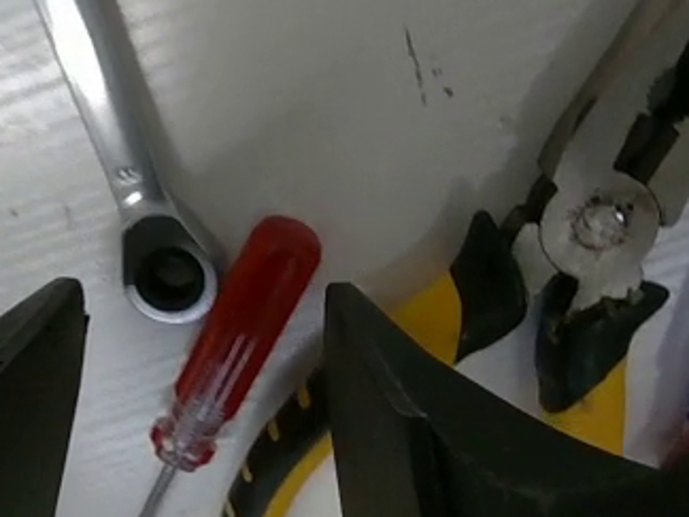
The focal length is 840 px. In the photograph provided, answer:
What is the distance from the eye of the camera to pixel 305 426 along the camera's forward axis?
0.16 metres

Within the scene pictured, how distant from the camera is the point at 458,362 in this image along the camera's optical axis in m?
0.15

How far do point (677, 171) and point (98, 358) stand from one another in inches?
4.36

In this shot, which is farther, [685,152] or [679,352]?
[679,352]

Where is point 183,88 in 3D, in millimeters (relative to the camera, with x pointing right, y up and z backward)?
(-29, 30, -144)

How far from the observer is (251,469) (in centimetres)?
16.2

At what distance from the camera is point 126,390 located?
0.17 metres

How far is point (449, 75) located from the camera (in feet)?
0.47

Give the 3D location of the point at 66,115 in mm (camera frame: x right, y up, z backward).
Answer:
(-51, 26, -146)

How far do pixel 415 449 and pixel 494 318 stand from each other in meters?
0.07

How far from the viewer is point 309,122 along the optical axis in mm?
147

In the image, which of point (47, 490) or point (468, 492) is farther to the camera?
point (47, 490)

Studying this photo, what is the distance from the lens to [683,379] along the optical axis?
0.17 m

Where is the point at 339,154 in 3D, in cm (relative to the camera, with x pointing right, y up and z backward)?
(-0.1, 1.9, -14.9)

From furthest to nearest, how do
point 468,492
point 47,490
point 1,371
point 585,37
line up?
1. point 585,37
2. point 47,490
3. point 1,371
4. point 468,492

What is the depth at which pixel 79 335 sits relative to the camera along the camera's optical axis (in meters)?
0.14

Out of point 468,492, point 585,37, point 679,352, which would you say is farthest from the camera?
point 679,352

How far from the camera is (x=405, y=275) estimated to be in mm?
158

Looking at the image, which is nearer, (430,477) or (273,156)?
(430,477)

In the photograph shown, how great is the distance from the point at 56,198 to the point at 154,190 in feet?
0.07

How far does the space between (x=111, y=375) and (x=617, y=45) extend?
0.11m

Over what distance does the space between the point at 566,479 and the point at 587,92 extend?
85 mm

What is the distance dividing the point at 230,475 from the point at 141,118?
0.253 ft
